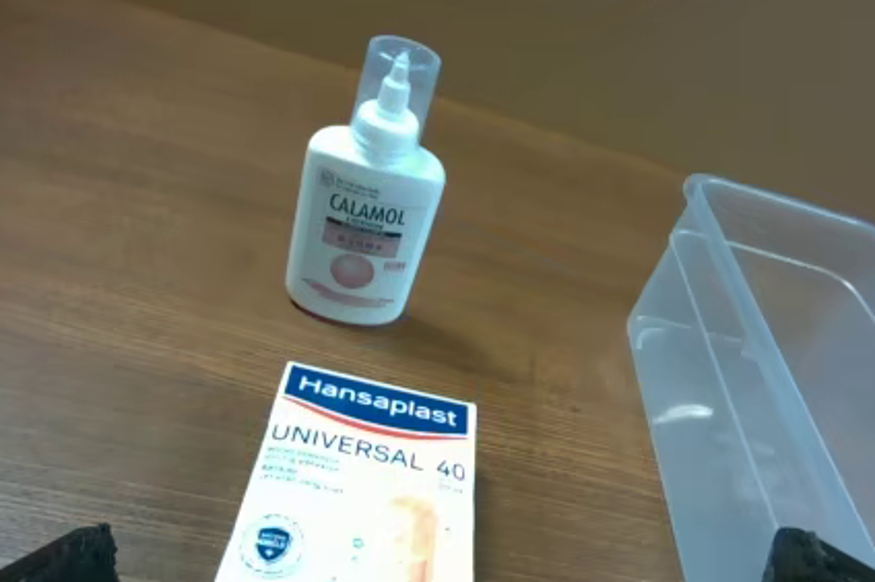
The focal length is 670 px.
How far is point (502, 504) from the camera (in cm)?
29.5
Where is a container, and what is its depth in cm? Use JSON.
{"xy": [818, 366], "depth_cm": 39.1}
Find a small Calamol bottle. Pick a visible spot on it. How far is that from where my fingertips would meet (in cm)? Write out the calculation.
Where the fingertips would meet: pixel (437, 562), depth ≈ 9.5 cm
Small Calamol bottle: pixel (372, 178), depth ≈ 28.7 cm
Forward = object depth - fingertip depth = 28.7 - 9.5 = 19.2 cm
Right of the fingertips ≈ -3.0 cm
Down from the fingertips ≈ -9.7 cm
Straight-line distance = √(forward² + right² + down²) = √(19.2² + (-3.0)² + (-9.7)²) = 21.7 cm
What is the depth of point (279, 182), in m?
0.426
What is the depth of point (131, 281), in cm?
32.9
